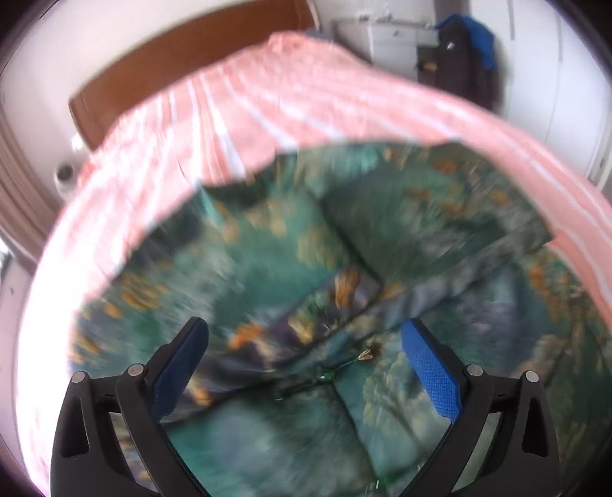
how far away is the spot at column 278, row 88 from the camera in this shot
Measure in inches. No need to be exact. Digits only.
30
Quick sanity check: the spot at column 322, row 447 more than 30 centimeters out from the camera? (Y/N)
N
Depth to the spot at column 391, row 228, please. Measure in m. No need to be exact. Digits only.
0.20
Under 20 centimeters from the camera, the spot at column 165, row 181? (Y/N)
N
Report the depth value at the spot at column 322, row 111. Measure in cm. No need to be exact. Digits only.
51
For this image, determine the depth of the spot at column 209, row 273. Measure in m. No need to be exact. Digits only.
0.20
